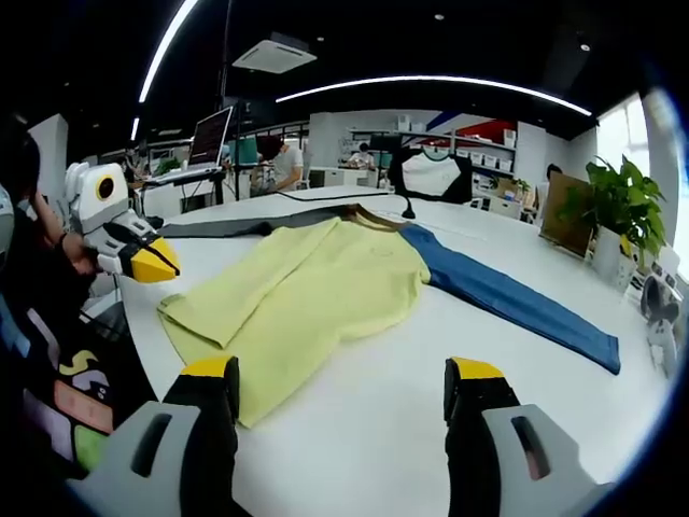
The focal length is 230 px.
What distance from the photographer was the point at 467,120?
3.913 m

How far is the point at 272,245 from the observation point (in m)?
0.331

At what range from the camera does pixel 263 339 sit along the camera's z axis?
0.160 meters

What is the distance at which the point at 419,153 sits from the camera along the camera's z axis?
1.142m

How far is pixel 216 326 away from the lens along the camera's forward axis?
164 mm

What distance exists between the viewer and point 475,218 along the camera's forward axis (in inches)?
27.83

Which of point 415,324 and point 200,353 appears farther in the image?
point 415,324

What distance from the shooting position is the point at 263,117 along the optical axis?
6.104ft

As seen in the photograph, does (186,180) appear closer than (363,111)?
Yes

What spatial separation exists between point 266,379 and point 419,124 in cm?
591.2

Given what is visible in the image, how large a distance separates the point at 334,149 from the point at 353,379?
6.664 meters

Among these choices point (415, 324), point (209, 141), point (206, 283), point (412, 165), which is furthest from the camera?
point (412, 165)

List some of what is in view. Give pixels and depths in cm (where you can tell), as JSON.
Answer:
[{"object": "blue strip", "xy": [517, 301], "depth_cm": 21.6}, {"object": "potted plant", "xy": [615, 211]}, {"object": "yellow garment", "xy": [312, 287], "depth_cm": 23.6}]

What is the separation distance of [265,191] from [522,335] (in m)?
2.568

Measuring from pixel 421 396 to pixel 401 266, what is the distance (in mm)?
186

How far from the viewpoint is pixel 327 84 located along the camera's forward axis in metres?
3.619

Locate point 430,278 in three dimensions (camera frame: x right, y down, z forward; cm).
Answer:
(10.6, 2.5, 26.1)

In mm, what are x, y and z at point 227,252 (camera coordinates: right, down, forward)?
(-174, -8, 314)
